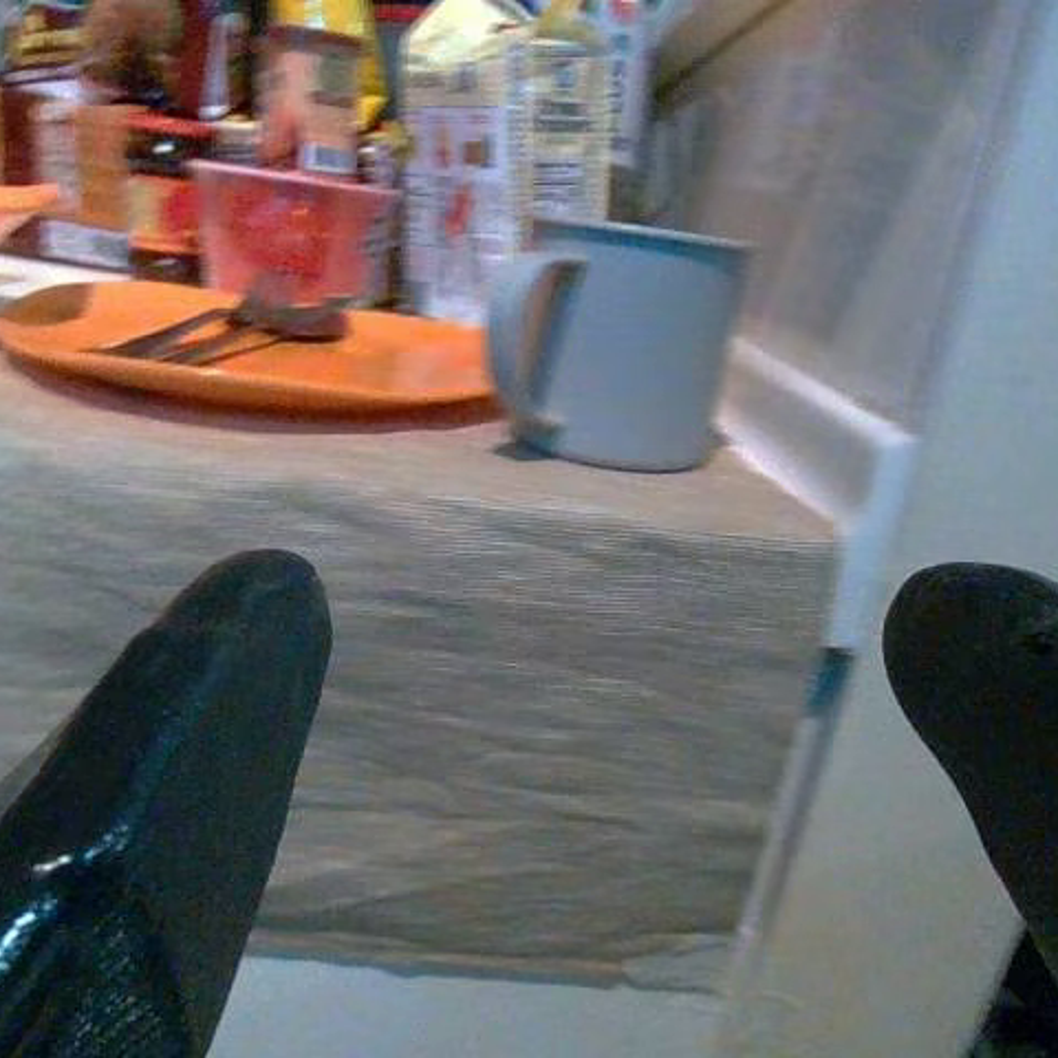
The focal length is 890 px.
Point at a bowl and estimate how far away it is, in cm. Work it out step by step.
Position in the image: (309, 230)
Opposite edges: (200, 222), (387, 249)
Span in pixels = √((387 - 200)² + (249 - 222)²) = 189 px
Actual span ≈ 11.1 cm
Distance = focal length × actual span / span in pixels = 890 × 11.1 / 189 = 52.3 cm
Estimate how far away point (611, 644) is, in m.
0.265
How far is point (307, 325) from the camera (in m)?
0.428
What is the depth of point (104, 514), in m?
0.244
